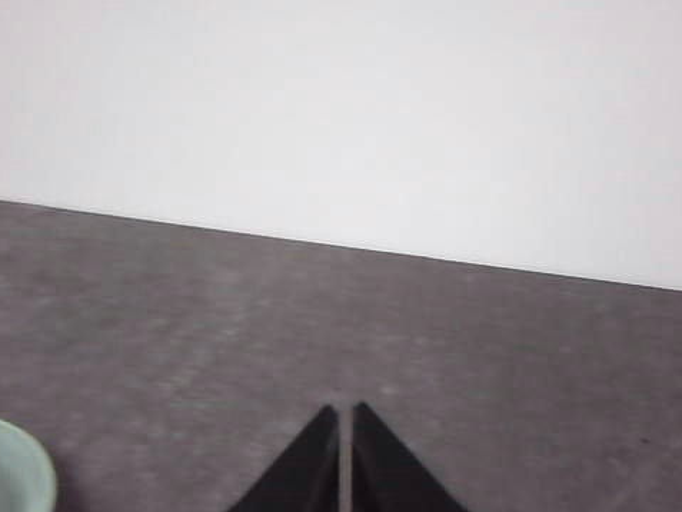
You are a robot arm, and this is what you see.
Which of point (549, 253) and point (565, 339) is at the greater distance from the camera?
Answer: point (549, 253)
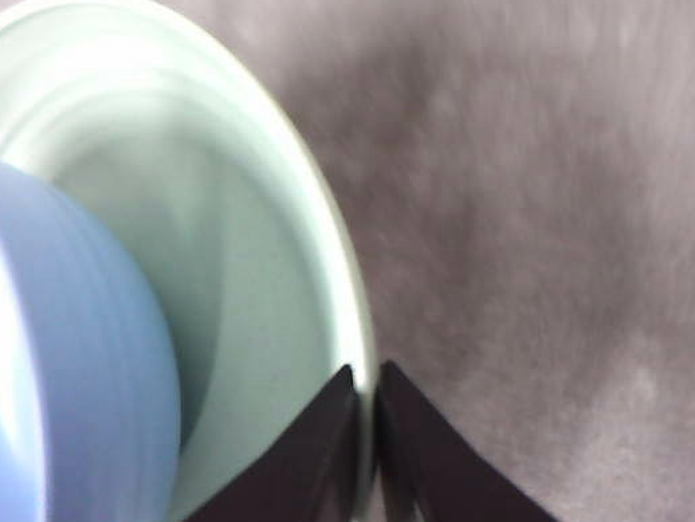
Which of the bowl seen at (35, 376) and point (18, 71) is at the greater distance from the camera?
Answer: point (18, 71)
